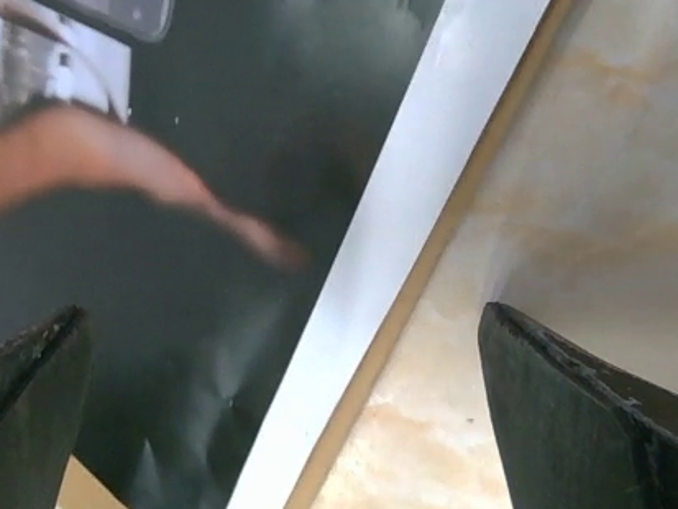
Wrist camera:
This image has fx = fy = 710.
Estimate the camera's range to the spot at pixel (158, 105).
Close to 174 millimeters.
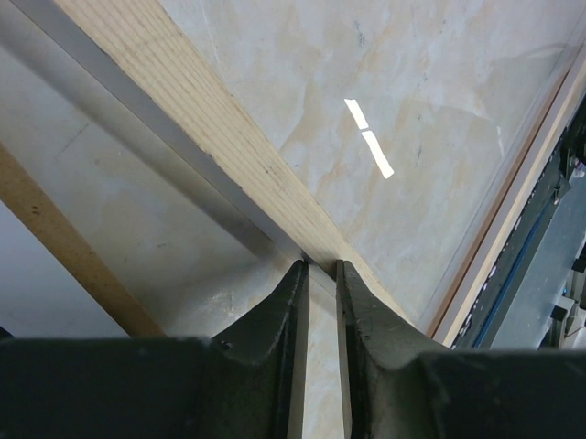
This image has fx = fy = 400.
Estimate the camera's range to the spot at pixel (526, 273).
Close to 490 millimeters.
